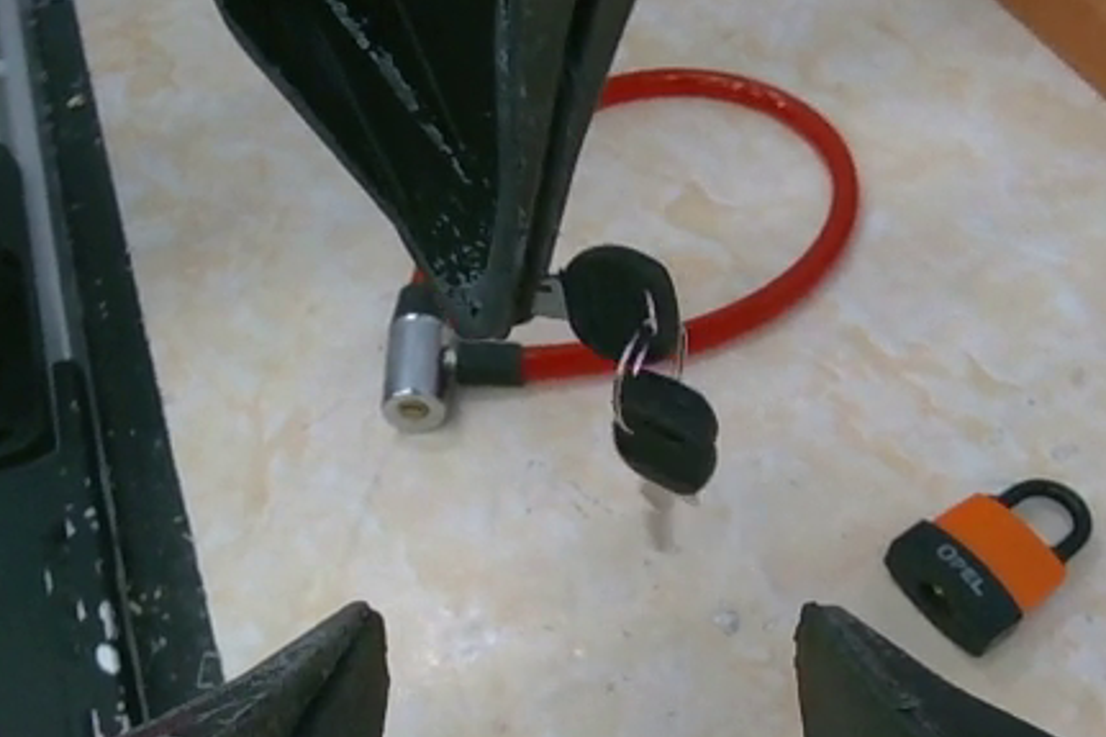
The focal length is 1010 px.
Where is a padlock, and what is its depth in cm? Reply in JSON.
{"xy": [973, 566], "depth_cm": 32.4}
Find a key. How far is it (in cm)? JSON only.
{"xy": [614, 288], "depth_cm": 18.0}
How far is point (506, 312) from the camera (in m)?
0.19
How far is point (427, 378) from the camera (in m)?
0.38
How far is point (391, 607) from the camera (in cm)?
35.2
